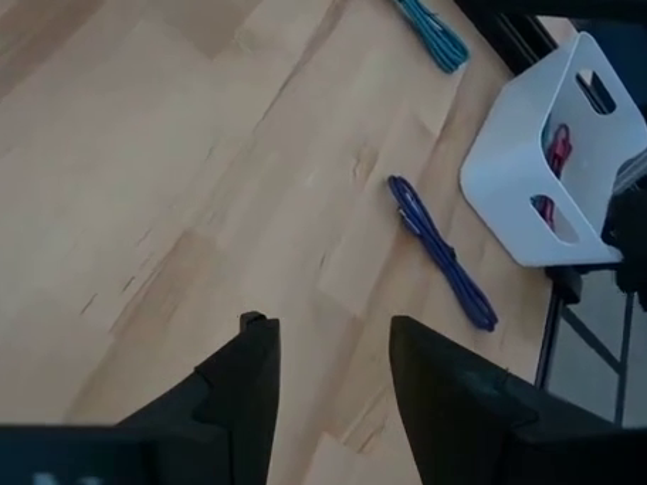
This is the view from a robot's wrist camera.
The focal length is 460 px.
1. how much do we shift the wrist sideways to center the fingers on the white bin at (515, 149)
Reply in plain English.
Maybe 0.167 m right.
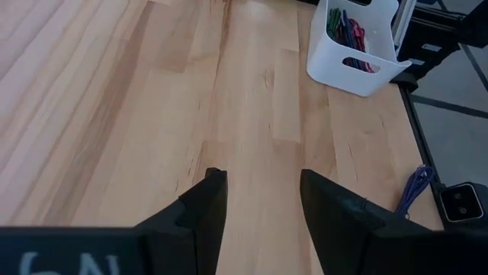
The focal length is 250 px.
2. how much do we shift the wrist sideways to center the fingers on the white bin at (358, 56)
Reply in plain English.
Maybe 0.155 m right.
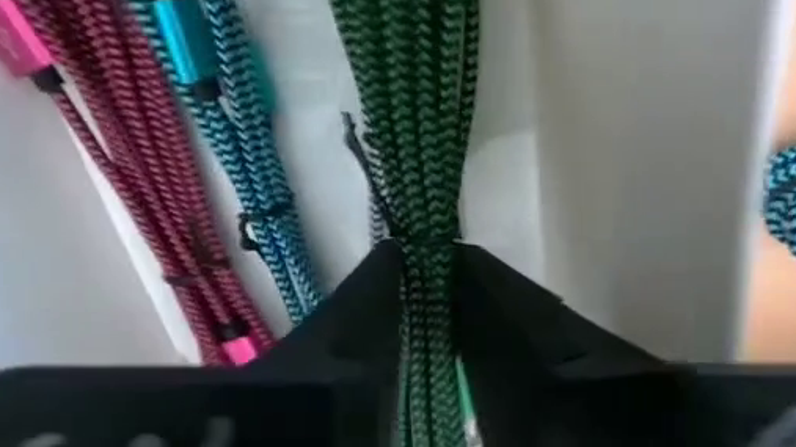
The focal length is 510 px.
3. how much do we shift the wrist sideways to center the fingers on the white bin at (638, 90)
Reply in plain English.
Maybe 0.051 m right.
